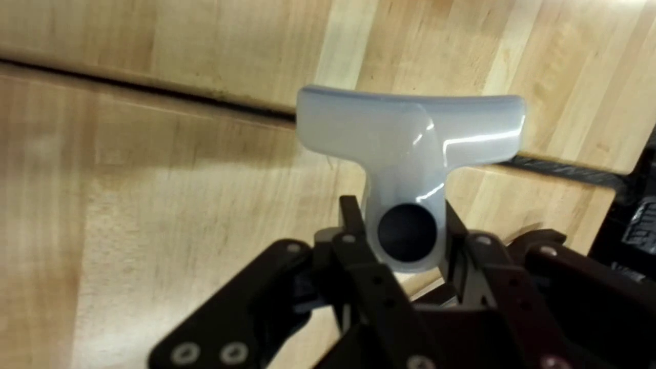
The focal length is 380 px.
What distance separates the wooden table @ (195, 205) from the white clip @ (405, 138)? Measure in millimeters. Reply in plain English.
The real-world distance between the wooden table @ (195, 205) and the white clip @ (405, 138) is approximately 116 millimeters.
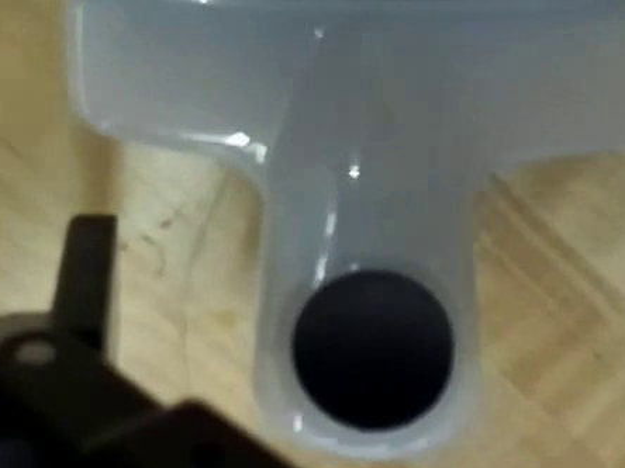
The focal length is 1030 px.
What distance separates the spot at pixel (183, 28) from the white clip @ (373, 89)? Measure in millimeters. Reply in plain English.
The real-world distance between the spot at pixel (183, 28) and the white clip @ (373, 89) is approximately 29 millimeters.
